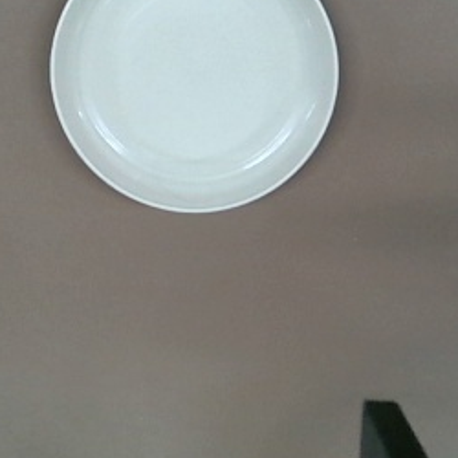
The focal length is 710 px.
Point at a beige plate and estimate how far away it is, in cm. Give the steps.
Pixel: (196, 70)
Edge pixels: (50, 71), (339, 71)
Size in the image = 339 - 50 = 289 px
Real size ~ 20.0 cm
Depth = focal length * real size / size in the image = 710 * 20.0 / 289 = 49.1 cm
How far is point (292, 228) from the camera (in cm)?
54.9
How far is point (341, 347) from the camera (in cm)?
58.1
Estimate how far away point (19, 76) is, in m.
0.514
